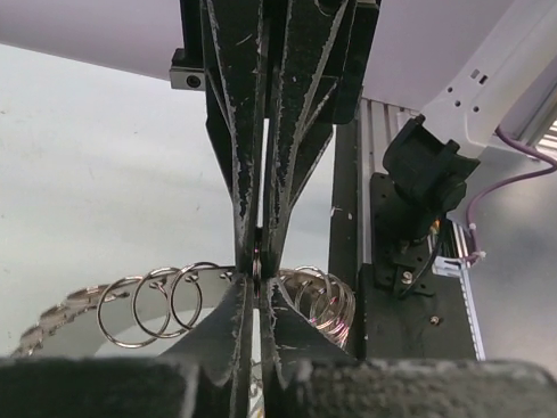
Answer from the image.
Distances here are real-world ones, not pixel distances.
- What's the distance between the spot at pixel [107, 14] and the spot at pixel [13, 199]? A rough figure will do.
- 16 inches
- Estimate the real-world distance between the spot at pixel [447, 350] and the spot at pixel [409, 23]. A rough figure will do.
- 20 inches
- Please report the distance between the lens and the spot at pixel [322, 50]. A rough figure will do.
- 5 inches
- Can you estimate how far the spot at pixel [322, 50] is from the spot at pixel [429, 179]? A rough figure will do.
- 14 inches
- How far away does the spot at pixel [13, 199] sit from the point where this was shot? A rough figure will do.
- 19 inches
- For this image, determine the depth of the spot at pixel [447, 350]. A rough figure will do.
- 18 inches
- Where along the depth axis is the spot at pixel [429, 179], counting from the camera? A rough figure will do.
- 18 inches
- I need to know which of the spot at pixel [409, 23] and the spot at pixel [443, 395] is farther from the camera.
- the spot at pixel [409, 23]
